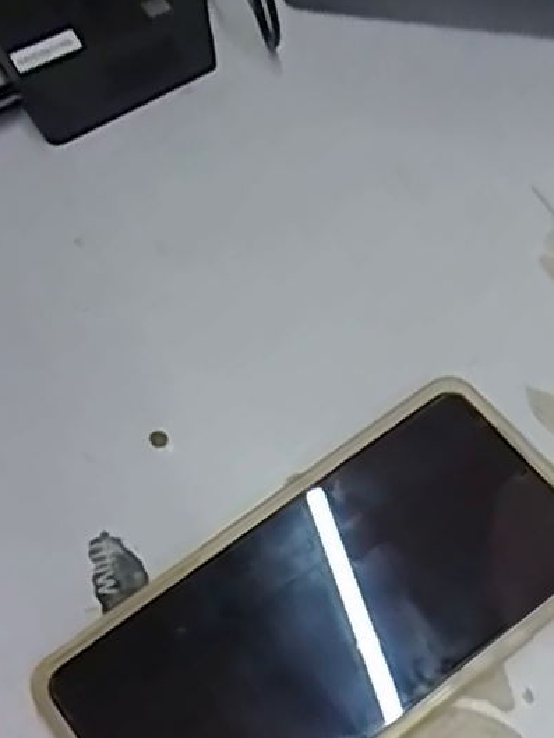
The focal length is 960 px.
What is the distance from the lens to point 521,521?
0.949 feet

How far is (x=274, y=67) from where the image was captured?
410 mm

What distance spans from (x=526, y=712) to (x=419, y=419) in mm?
96

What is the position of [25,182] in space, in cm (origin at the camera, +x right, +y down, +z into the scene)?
(-9.4, -6.9, 37.4)

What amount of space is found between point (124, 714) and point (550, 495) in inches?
5.65

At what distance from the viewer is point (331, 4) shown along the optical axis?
41.6cm

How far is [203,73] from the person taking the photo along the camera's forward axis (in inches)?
15.88

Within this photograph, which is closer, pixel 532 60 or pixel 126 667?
pixel 126 667

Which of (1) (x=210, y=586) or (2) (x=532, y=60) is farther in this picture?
(2) (x=532, y=60)

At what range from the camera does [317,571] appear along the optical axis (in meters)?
0.283

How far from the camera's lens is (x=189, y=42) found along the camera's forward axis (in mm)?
395

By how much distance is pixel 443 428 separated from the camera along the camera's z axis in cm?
30.5

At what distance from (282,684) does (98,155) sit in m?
0.223

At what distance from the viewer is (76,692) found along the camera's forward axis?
271mm

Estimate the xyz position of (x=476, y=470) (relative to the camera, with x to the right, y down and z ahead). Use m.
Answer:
(0.062, 0.032, 0.297)

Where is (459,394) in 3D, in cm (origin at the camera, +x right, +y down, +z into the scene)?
(5.9, 0.8, 31.0)

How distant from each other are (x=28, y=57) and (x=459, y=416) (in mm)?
210

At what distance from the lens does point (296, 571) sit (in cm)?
28.3

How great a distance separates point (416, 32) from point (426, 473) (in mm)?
202

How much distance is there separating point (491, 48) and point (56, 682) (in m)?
0.301
